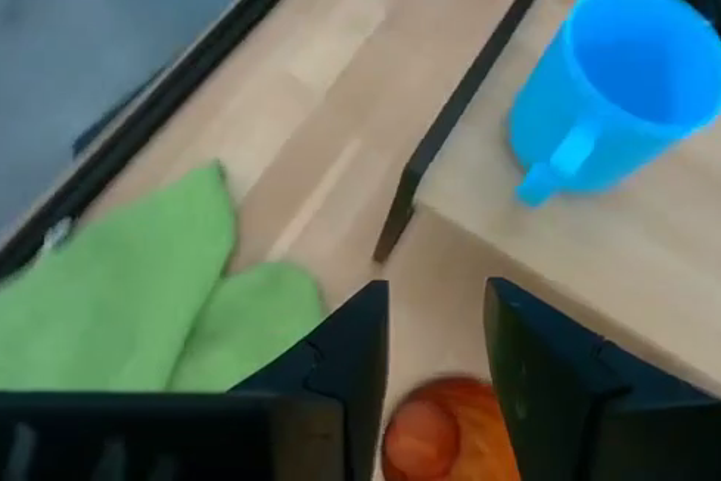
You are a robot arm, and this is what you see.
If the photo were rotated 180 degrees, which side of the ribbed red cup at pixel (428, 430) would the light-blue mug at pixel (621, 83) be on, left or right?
Left.
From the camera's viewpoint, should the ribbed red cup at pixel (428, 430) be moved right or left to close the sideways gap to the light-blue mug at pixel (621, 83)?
Right.
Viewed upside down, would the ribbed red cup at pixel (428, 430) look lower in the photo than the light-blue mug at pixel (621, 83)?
No.
